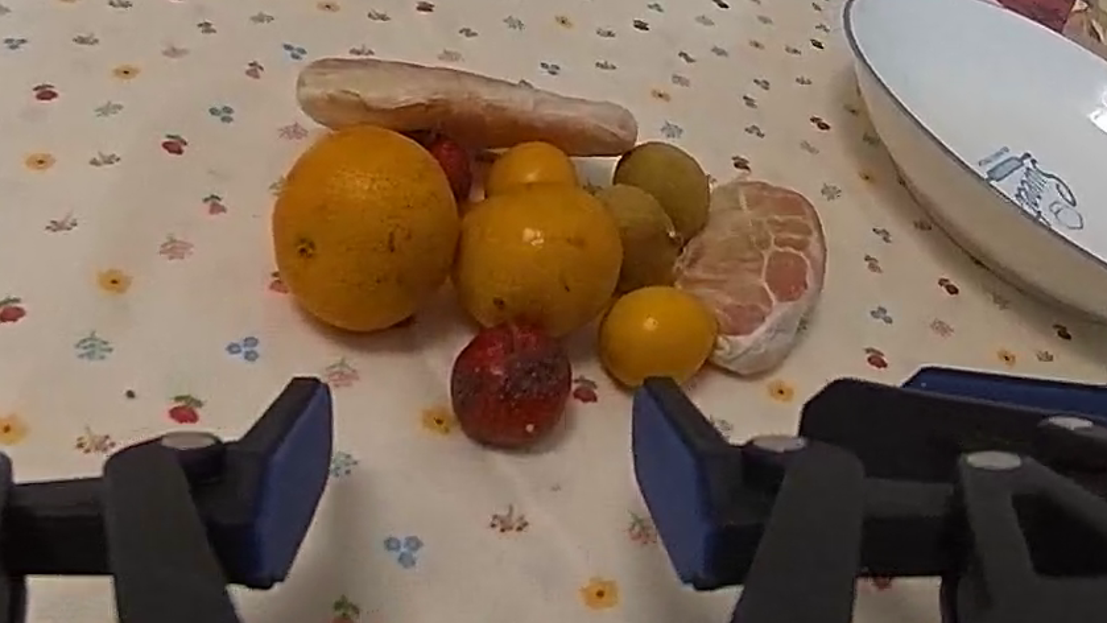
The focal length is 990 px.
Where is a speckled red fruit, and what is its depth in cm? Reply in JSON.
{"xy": [509, 383], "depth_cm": 19.6}
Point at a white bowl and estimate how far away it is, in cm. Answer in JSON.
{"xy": [1044, 157], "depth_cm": 37.0}
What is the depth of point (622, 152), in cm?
26.7
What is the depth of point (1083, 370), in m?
0.270
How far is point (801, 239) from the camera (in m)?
0.252
